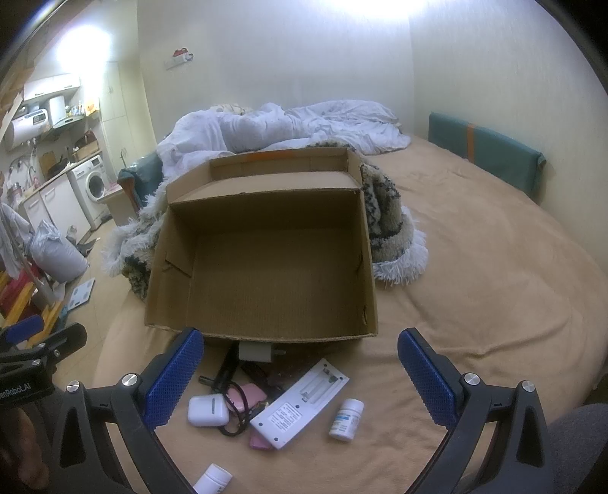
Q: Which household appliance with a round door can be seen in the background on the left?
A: A washing machine
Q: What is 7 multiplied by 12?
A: 84
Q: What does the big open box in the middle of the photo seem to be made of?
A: It seems to be made of brown cardboard.
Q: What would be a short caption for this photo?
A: Robot gripper facing an open box and small items
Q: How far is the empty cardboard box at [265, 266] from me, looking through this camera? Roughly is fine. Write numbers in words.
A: thirty-seven centimetres
